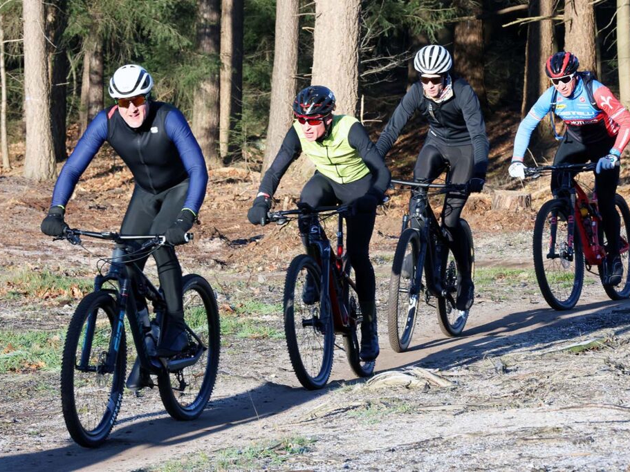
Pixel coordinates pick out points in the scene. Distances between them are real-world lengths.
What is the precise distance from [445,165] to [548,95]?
2.09 metres

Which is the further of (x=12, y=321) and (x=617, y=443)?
(x=12, y=321)

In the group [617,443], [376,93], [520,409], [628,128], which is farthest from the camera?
[376,93]

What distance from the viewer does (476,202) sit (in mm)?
37957

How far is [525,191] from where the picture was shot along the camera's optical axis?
127ft

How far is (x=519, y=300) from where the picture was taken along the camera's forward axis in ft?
71.6

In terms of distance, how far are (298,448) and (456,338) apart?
7.72 meters

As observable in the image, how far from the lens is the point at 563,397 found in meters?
11.9

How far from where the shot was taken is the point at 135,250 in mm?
11806

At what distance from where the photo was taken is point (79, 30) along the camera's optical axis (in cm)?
4834

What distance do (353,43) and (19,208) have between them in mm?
8621

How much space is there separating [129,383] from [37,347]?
554 centimetres

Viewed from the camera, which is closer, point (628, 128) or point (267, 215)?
point (267, 215)

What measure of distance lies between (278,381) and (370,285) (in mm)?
1076

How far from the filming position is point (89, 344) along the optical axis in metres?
11.3

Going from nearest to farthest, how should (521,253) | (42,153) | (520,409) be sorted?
(520,409) < (521,253) < (42,153)

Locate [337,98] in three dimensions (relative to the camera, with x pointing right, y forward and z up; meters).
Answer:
(0.36, 32.35, 2.25)

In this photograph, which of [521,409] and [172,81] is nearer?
[521,409]

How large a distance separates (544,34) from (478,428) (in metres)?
44.1

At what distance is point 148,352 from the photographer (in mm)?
12119

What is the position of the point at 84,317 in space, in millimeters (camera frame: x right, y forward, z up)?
(-1281, 10953, -452)

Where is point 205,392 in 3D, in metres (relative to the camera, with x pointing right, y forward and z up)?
(-0.76, 13.61, -1.08)

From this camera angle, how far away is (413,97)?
17318mm
